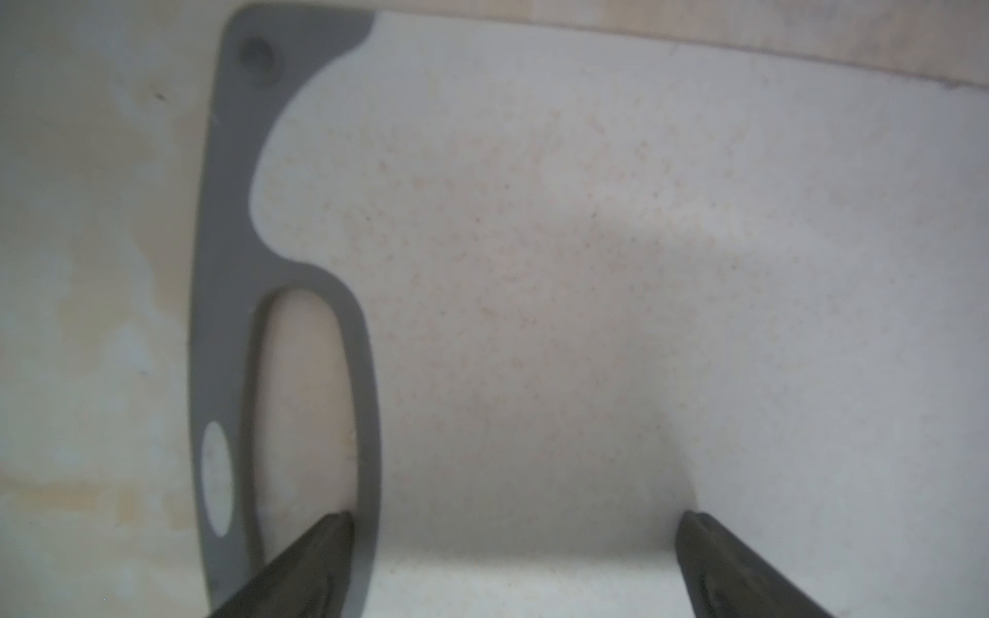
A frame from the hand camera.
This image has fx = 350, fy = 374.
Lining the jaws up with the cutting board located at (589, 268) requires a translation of 2.0 centimetres right and 6.2 centimetres up.
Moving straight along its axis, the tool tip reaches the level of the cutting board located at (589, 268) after 1.6 centimetres.
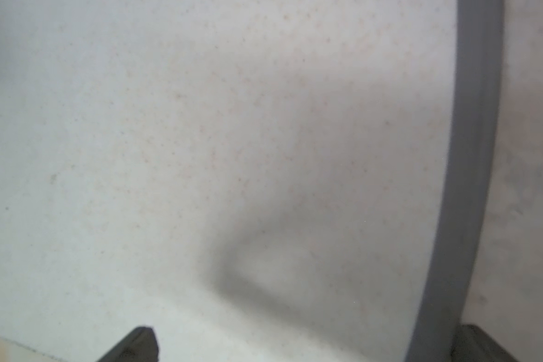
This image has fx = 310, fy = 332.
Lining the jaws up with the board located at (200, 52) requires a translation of 3.6 centimetres left and 6.7 centimetres up.
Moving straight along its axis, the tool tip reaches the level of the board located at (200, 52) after 4.5 centimetres.
